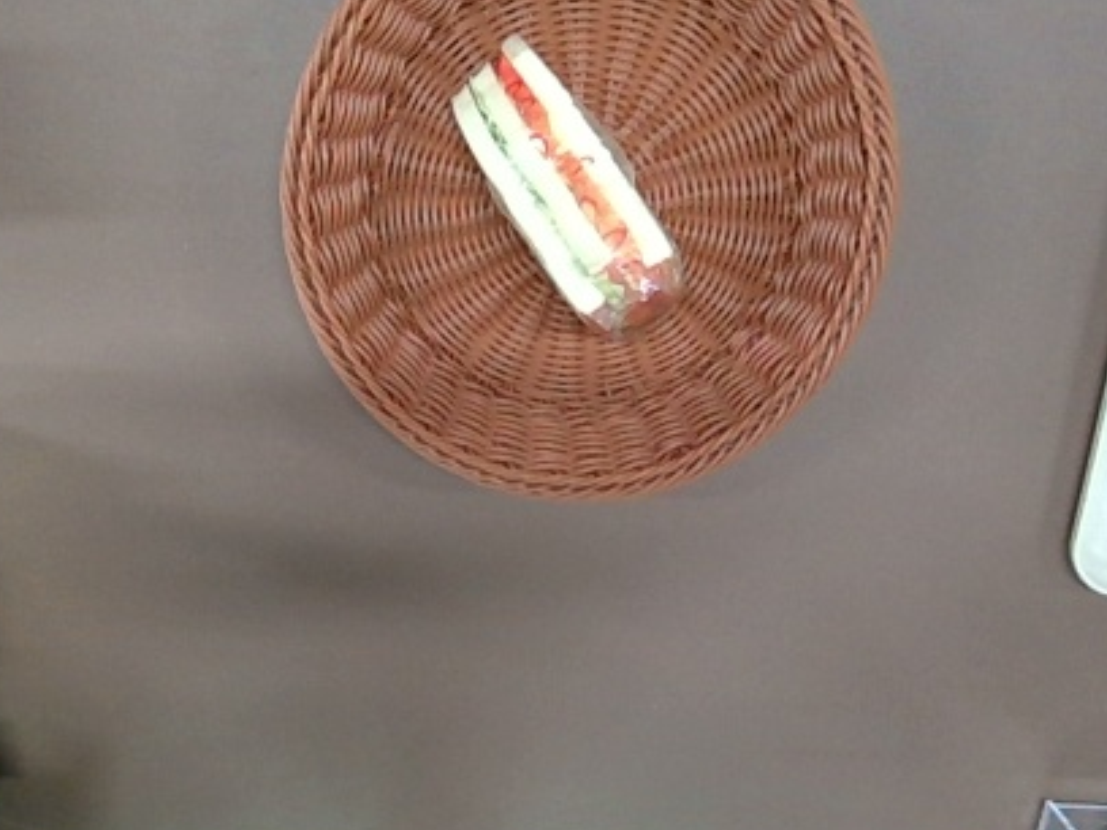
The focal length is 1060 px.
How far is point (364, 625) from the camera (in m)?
0.647
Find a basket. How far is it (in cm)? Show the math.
Position in the image: (706, 36)
Edge pixels: (283, 183), (894, 183)
Span in the image = 894 − 283 = 611 px
True span ≈ 28.8 cm
Depth = focal length × true span / span in the image = 1060 × 28.8 / 611 = 50.0 cm
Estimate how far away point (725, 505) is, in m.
0.612
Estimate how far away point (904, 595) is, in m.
0.630
